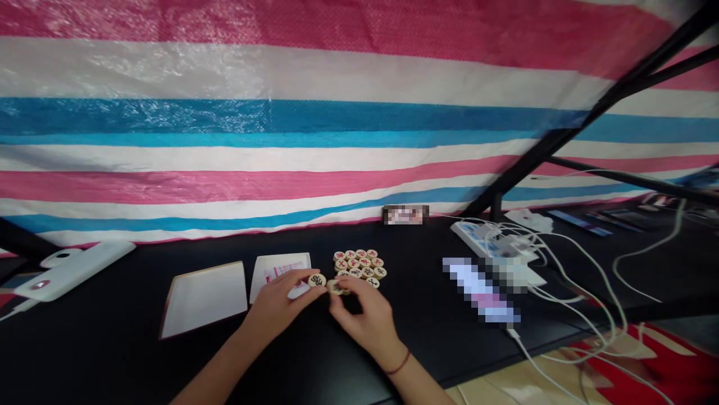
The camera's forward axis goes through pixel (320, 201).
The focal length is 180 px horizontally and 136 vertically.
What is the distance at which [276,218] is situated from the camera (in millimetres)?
390

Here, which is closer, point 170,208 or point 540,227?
point 170,208

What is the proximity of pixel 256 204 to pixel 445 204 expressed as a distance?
580mm

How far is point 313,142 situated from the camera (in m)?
0.267

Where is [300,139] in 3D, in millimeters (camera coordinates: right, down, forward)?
(-29, -120, 258)

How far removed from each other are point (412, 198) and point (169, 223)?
606mm

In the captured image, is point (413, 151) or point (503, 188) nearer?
point (413, 151)

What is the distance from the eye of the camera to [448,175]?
44.4 cm

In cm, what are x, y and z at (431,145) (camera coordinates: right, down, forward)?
(19.7, -13.2, 31.4)

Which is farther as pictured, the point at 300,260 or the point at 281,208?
the point at 300,260

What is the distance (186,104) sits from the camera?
0.677ft

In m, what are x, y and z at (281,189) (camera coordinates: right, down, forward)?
(-0.074, -0.029, 0.335)

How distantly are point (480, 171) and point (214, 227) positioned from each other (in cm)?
69.4

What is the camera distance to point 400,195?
49.8 centimetres

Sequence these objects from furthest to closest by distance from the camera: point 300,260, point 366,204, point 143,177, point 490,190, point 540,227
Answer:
1. point 540,227
2. point 490,190
3. point 366,204
4. point 300,260
5. point 143,177

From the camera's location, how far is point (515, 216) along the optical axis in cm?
64.3

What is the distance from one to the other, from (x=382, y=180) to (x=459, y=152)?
17.7 cm

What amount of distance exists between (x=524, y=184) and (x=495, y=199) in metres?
0.137

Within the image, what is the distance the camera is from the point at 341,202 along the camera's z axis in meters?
0.398

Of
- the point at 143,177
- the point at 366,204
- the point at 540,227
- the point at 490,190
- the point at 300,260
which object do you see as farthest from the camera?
the point at 540,227

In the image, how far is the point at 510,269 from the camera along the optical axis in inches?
16.39

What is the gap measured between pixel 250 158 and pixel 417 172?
0.342 metres

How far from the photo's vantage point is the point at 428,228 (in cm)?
56.2
